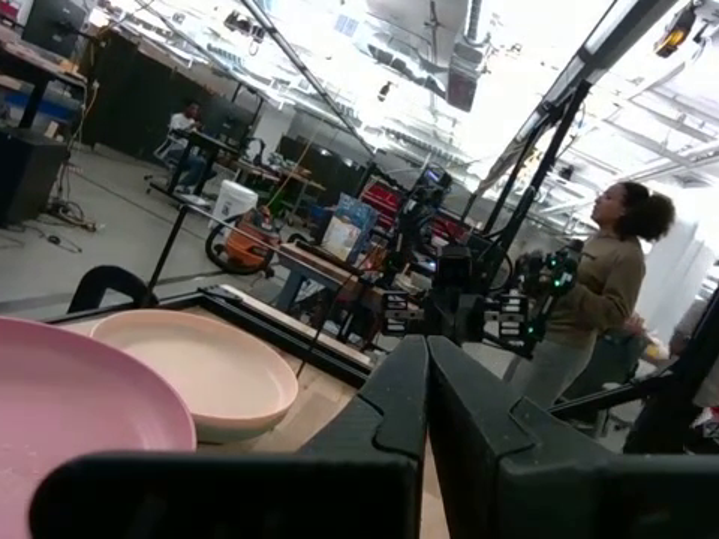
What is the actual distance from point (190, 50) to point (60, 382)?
19.842 feet

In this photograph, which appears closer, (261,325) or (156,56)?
(261,325)

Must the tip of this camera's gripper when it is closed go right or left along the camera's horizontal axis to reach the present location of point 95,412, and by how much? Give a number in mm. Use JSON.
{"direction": "left", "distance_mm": 199}

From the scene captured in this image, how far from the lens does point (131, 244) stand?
4152mm

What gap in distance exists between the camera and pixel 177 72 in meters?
5.613

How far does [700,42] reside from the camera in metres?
3.228

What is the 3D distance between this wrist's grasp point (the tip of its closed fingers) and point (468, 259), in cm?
52.2

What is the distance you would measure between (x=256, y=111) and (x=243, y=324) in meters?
5.269

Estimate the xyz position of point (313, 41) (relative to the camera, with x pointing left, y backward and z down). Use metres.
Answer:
(0.506, -5.483, -2.563)

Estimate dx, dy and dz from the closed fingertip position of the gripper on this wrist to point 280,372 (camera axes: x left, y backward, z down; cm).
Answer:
(9.8, -40.4, 8.8)

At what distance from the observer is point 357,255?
2.393 m

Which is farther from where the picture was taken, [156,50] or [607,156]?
[156,50]

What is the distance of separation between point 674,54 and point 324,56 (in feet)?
11.495

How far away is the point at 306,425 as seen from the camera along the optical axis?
0.596m

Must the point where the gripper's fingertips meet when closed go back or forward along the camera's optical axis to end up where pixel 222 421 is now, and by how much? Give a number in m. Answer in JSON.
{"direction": "forward", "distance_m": 0.275}

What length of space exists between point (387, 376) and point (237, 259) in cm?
502.0

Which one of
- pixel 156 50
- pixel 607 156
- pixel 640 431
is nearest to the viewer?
pixel 640 431

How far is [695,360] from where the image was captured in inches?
27.61

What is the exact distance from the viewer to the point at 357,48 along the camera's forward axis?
543.2 centimetres

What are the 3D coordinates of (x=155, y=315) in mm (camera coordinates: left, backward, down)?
(211, -513, 47)

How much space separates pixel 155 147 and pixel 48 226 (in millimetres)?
2216

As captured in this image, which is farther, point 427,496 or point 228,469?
point 427,496

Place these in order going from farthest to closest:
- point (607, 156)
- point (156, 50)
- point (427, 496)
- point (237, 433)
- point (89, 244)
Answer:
point (156, 50) → point (607, 156) → point (89, 244) → point (427, 496) → point (237, 433)

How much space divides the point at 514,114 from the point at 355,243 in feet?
11.791

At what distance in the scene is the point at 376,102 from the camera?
5.457 m

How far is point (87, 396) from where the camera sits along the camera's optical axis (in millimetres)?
347

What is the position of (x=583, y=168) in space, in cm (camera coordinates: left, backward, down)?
(-232.8, -490.8, -105.1)
